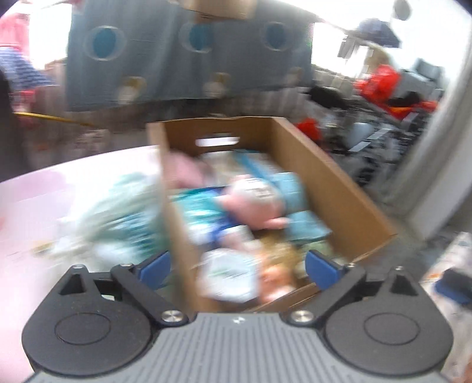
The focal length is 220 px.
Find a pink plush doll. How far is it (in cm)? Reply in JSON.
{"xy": [254, 202], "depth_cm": 32.8}
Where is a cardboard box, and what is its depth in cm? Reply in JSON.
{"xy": [361, 229], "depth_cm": 30.5}
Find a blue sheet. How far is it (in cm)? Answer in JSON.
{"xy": [136, 51], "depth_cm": 97.2}
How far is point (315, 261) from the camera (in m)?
0.119
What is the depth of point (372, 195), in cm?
131.7
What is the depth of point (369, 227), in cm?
29.1
